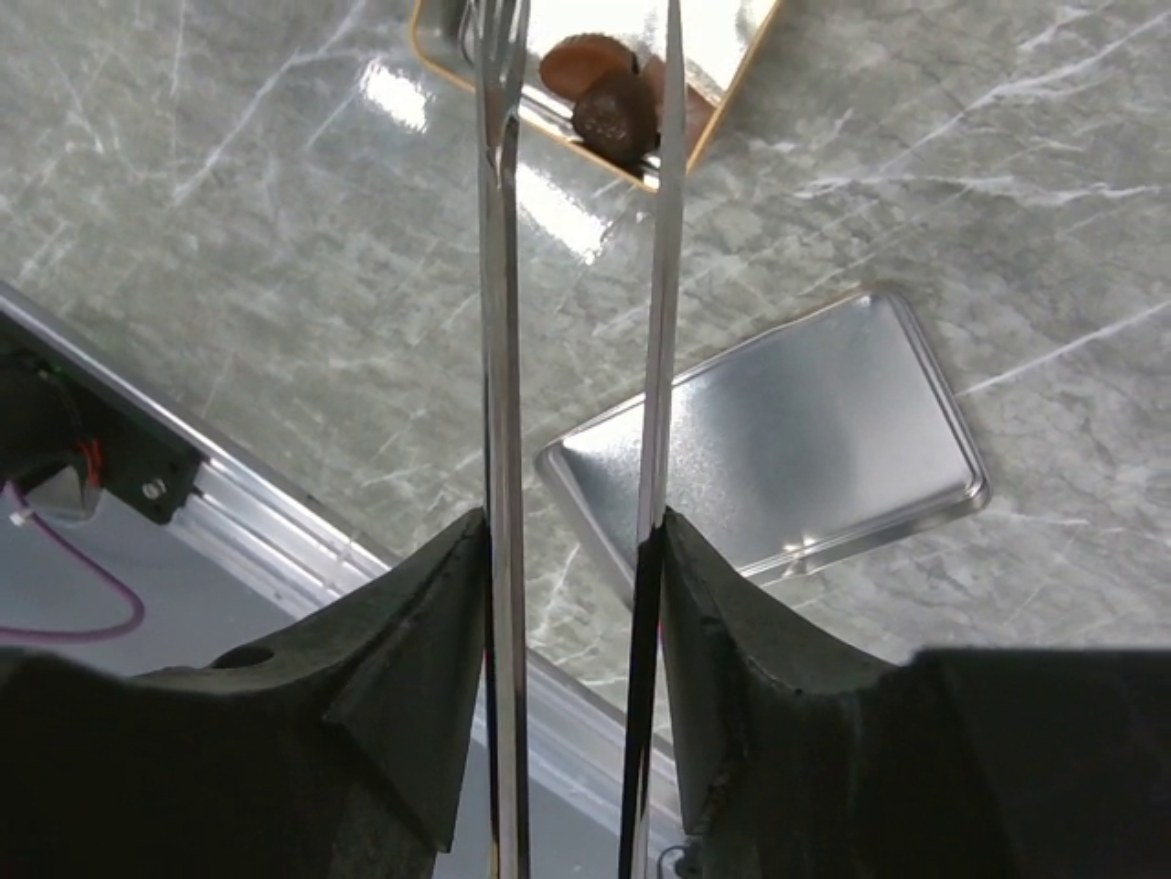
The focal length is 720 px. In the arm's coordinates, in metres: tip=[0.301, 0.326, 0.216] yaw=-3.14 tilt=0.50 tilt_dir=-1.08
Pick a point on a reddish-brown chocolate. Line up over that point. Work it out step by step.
Reddish-brown chocolate: at (579, 59)
Spot straight below the gripper: (702, 293)
Error right in the picture ≈ -0.048 m
Error up in the picture ≈ 0.094 m
Picture right, in the arm's axes = (cos(yaw), sin(yaw)) = (cos(-3.14), sin(-3.14)) = (-1.000, -0.002)
Picture up, in the arm's axes = (-sin(yaw), cos(yaw)) = (0.002, -1.000)
Move = error right × picture right + error up × picture up = -0.048 × (-1.000, -0.002) + 0.094 × (0.002, -1.000) = (0.048, -0.094) m
New position = tip + move = (0.301, 0.326) + (0.048, -0.094) = (0.349, 0.232) m
Length of the move = √(0.048² + (-0.094)²) = 0.106 m
Lined up before the move (within 0.02 m)? 0.106 ≥ 0.02, so no
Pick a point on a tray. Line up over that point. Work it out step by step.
Tray: at (824, 447)
Spot straight below the gripper: (702, 293)
Error right in the picture ≈ 0.062 m
Error up in the picture ≈ -0.070 m
Picture right, in the arm's axes = (cos(yaw), sin(yaw)) = (cos(-3.14), sin(-3.14)) = (-1.000, -0.002)
Picture up, in the arm's axes = (-sin(yaw), cos(yaw)) = (0.002, -1.000)
Move = error right × picture right + error up × picture up = 0.062 × (-1.000, -0.002) + (-0.070) × (0.002, -1.000) = (-0.062, 0.070) m
New position = tip + move = (0.301, 0.326) + (-0.062, 0.070) = (0.239, 0.396) m
Length of the move = √((-0.062)² + 0.070²) = 0.094 m
Lined up before the move (within 0.02 m)? 0.094 ≥ 0.02, so no
